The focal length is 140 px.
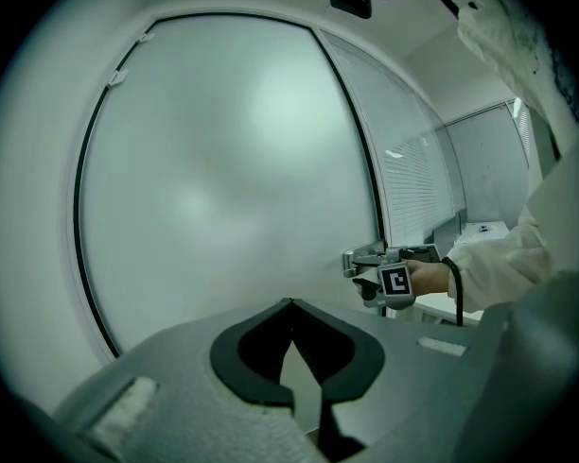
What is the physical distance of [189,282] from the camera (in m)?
0.255

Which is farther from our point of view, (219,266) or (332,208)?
(332,208)

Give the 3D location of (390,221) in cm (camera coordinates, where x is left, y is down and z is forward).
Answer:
(-35.7, -3.5, 44.6)

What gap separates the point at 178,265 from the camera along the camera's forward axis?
24.8 cm

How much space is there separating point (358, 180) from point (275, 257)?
35.4 cm

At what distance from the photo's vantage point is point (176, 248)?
0.248m

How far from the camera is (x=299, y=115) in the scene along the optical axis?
355mm

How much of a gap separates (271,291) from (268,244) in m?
0.112

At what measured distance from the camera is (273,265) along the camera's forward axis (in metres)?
0.320

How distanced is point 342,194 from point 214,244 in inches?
14.31

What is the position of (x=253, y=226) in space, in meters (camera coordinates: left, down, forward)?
(0.080, -0.012, 0.306)

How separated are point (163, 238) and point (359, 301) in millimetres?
573

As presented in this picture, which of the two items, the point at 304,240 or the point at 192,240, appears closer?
the point at 192,240

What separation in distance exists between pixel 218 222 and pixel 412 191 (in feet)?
2.684

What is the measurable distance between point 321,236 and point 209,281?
0.937 ft

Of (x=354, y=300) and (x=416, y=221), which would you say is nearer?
(x=354, y=300)

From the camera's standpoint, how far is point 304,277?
347 millimetres

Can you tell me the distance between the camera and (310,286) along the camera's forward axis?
353mm

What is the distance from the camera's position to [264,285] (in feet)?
1.022

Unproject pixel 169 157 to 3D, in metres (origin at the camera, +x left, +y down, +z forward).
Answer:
(0.266, -0.166, 0.240)

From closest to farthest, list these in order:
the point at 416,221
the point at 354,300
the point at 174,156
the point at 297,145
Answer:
the point at 174,156, the point at 297,145, the point at 354,300, the point at 416,221

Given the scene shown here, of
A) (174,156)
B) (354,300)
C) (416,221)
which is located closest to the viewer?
(174,156)

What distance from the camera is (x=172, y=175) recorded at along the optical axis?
24.4 cm
